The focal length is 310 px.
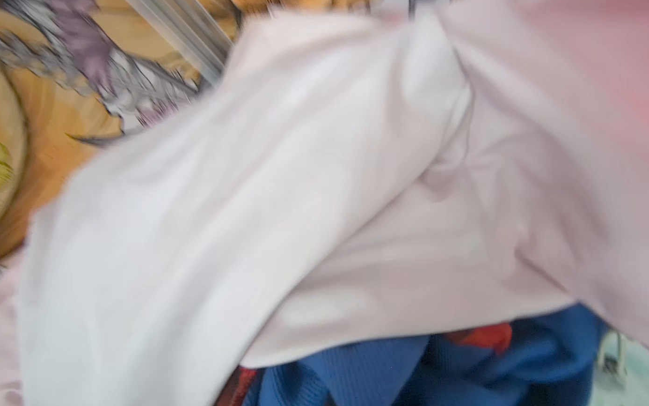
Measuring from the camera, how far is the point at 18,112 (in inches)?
12.04

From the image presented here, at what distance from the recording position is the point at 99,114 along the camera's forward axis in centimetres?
35.4

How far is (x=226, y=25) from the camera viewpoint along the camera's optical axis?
409mm

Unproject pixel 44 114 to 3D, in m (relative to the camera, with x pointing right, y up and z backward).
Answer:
(-0.253, 0.075, -0.320)

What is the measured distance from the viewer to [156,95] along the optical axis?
396 mm

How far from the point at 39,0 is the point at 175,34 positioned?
0.388 ft

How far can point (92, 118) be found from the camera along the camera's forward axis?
35.0 centimetres

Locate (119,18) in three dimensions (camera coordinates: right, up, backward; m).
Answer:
(-0.211, 0.179, -0.361)

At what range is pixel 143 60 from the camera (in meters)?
0.38

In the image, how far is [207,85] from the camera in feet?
1.46

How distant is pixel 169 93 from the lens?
0.41 meters

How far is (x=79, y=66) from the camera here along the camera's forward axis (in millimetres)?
338

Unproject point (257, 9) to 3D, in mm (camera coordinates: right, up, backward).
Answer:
(-72, 201, -368)

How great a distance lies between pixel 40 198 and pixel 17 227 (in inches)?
1.14

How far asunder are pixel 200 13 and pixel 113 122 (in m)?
0.15
